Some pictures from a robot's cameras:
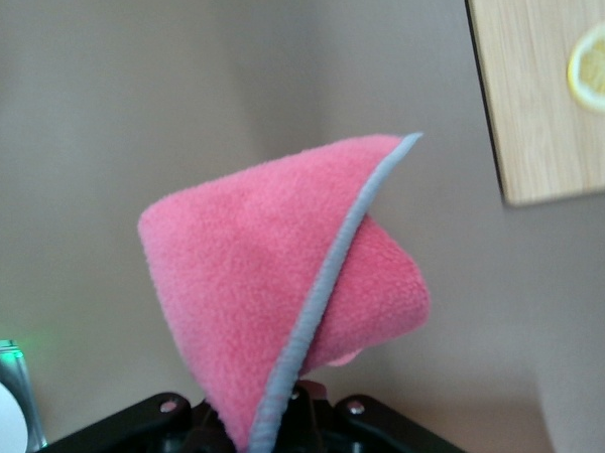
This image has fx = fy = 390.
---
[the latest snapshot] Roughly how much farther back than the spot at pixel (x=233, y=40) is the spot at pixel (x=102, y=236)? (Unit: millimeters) 85 mm
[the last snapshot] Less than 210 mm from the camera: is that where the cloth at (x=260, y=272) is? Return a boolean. true
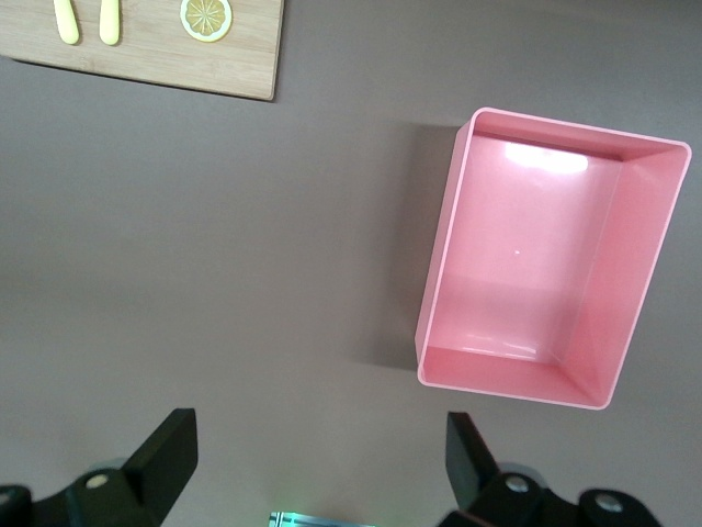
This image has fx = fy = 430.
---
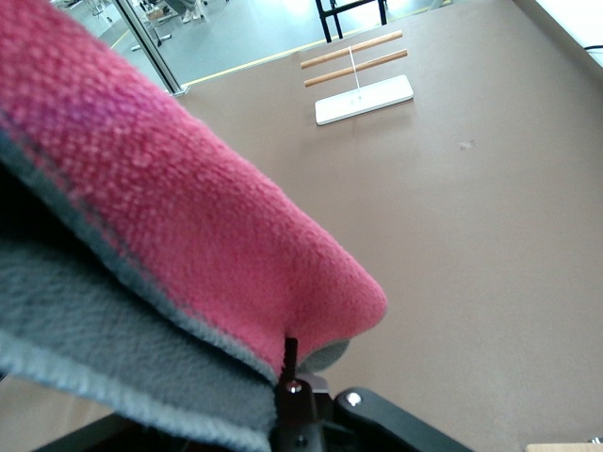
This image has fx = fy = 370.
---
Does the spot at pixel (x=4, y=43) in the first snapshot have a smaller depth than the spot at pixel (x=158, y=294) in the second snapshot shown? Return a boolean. true
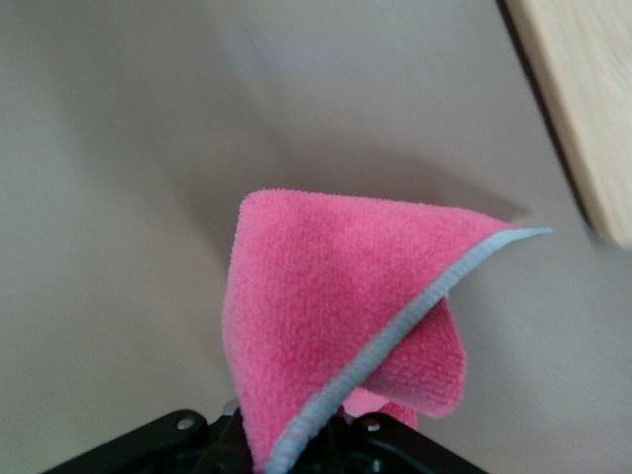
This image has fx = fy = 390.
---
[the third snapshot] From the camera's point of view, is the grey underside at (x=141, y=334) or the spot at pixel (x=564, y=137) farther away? the spot at pixel (x=564, y=137)
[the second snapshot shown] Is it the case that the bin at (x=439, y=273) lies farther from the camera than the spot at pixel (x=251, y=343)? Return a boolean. false
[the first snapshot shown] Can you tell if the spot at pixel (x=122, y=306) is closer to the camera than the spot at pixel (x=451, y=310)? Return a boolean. false
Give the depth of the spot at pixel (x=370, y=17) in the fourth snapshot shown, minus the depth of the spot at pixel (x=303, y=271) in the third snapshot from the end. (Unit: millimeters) -422 mm
